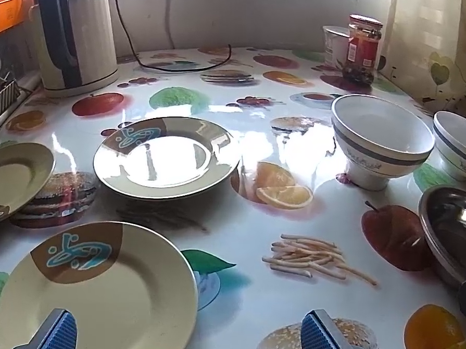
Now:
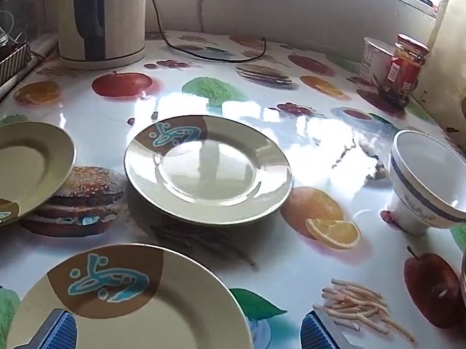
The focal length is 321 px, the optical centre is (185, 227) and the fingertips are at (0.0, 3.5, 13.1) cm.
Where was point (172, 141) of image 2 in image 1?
[135, 142]
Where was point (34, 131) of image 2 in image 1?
[21, 150]
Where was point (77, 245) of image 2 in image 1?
[56, 231]
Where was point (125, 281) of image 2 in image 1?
[92, 252]
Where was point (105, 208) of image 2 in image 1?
[80, 202]
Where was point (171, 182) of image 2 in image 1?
[133, 173]
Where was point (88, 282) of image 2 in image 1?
[63, 256]
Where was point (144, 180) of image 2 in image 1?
[110, 174]
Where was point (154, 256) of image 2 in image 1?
[115, 229]
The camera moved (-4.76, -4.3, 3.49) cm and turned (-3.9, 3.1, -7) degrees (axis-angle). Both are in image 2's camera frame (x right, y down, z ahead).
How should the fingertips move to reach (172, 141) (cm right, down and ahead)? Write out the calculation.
In image 1: (135, 142)
Lens distortion: small
Corrected for the turn = (135, 142) rotated by (3.9, -3.1, 7) degrees = (128, 111)
Disparity in x = 128 − 172 = -44 px
Pixels from centre = 128 − 185 = -57 px
Depth = (focal length × move right − pixels from centre × move ahead) ÷ disparity = (321 × (-4.76) − (-57) × 3.49) ÷ (-44) = (-1527.96 − (-198.93)) ÷ (-44) = -1329.03 ÷ (-44) = 30.2 cm
Right of the camera ≈ -1.3 cm
Down from the camera ≈ -8.3 cm
From the fingertips = (right, down, depth) − fingertips = (-1.3, -8.3, 30.2) − (0.0, 3.5, 13.1) = (-1.3, -11.8, 17.1) cm
If I closed now, would that point be between the fingertips? no
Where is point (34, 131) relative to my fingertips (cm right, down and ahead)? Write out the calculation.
In image 1: (21, 150)
Lens distortion: too large to triangulate
Depth by eye ≈ 29.5 cm
Right of the camera ≈ -15.7 cm
Down from the camera ≈ -10.0 cm
From the fingertips = (right, down, depth) − fingertips = (-15.7, -10.0, 29.5) − (0.0, 3.5, 13.1) = (-15.7, -13.5, 16.4) cm
If I closed now, would that point be between the fingertips? no
